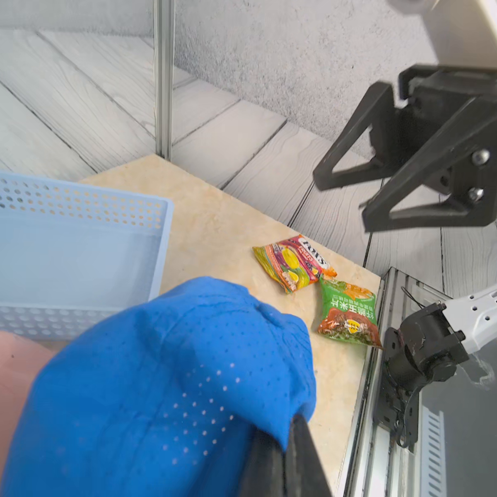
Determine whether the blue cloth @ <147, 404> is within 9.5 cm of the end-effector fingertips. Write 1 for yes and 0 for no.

1

